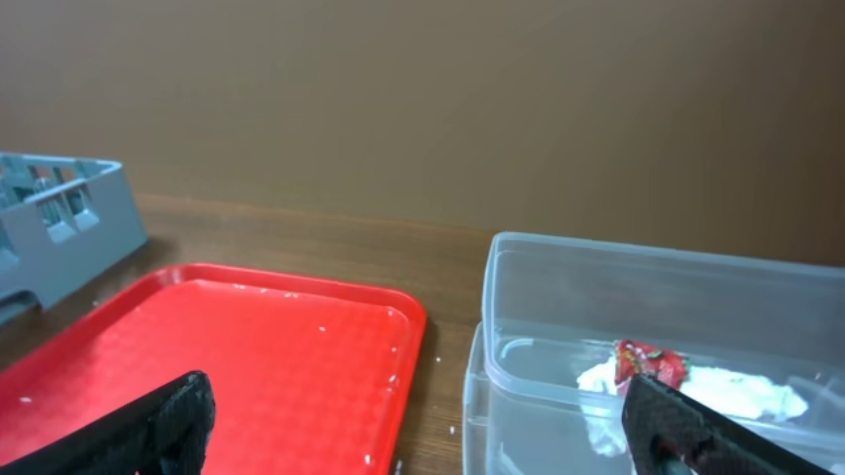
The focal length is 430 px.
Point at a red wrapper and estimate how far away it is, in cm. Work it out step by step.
Pixel: (647, 360)
Endpoints: (617, 366), (685, 366)
Size in pixels = 685 - 617 = 68 px
Actual size: about 5.5 cm
Distance from the camera = focal length * actual size / size in pixels = 430 * 5.5 / 68 = 34.8 cm
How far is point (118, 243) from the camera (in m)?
0.499
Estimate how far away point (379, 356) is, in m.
0.376
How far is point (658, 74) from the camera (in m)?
0.505
